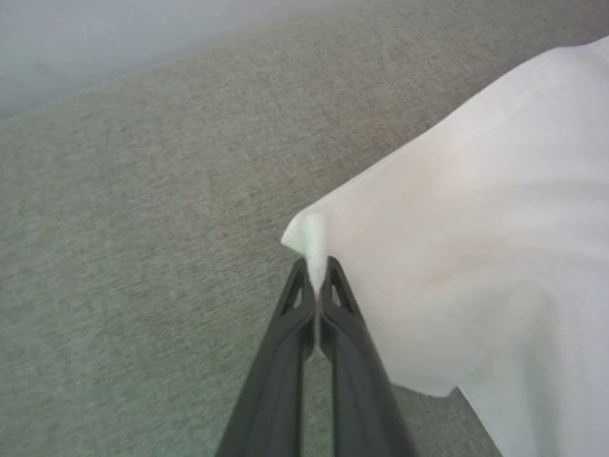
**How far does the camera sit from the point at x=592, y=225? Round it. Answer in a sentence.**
The range from the camera to the point at x=592, y=225 is 13 centimetres.

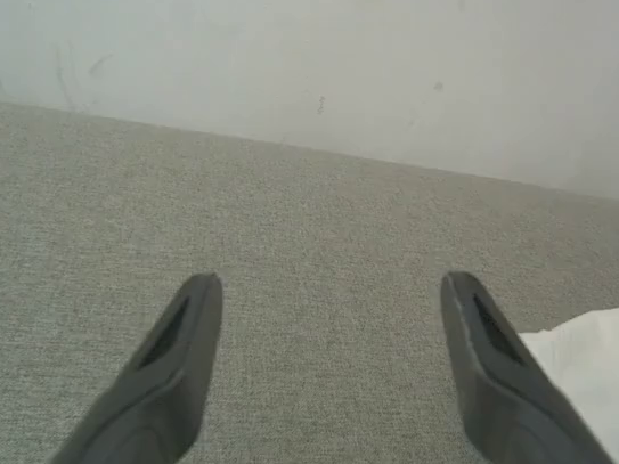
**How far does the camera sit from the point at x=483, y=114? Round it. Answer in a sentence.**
The range from the camera to the point at x=483, y=114 is 64 centimetres.

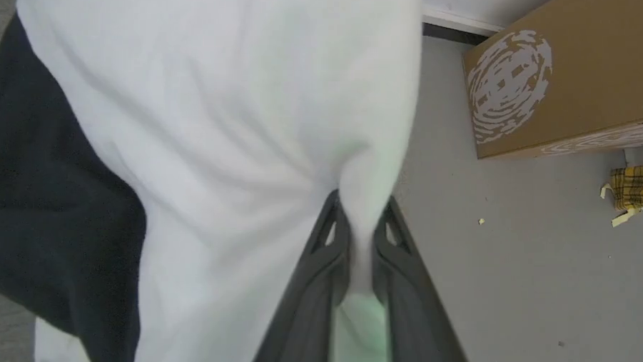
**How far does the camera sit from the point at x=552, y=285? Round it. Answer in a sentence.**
The range from the camera to the point at x=552, y=285 is 77 centimetres.

